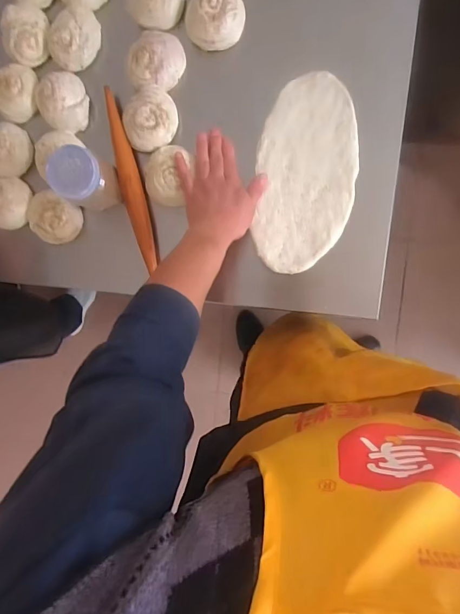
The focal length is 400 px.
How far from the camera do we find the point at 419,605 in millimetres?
177

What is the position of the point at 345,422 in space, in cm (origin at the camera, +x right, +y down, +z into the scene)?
(10.2, 10.1, 35.4)

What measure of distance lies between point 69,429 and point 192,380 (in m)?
1.13

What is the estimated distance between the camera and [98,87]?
24.96 inches

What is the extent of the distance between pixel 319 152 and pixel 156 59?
270 mm

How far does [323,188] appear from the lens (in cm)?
59.1

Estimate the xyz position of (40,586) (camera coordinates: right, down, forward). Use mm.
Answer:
(-79, 116, 168)

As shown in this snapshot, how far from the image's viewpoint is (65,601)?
166 mm

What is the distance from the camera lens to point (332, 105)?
1.897 ft

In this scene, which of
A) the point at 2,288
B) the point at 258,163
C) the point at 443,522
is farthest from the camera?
the point at 2,288

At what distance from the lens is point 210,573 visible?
0.611 feet

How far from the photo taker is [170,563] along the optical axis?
183 mm

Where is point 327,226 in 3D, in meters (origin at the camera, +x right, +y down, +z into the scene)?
(0.145, -0.120, 0.594)

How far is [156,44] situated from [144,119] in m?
0.10

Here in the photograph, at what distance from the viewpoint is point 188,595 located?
175 millimetres

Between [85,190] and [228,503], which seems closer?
[228,503]

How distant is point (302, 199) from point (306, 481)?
1.441 feet

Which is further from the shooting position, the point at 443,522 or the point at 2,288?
the point at 2,288

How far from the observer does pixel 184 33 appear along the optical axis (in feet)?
1.96

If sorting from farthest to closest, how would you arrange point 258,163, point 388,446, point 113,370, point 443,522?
point 258,163 → point 113,370 → point 388,446 → point 443,522

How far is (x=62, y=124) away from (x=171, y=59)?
0.19 m

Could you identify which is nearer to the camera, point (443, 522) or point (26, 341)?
point (443, 522)

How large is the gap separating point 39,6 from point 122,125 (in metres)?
0.21
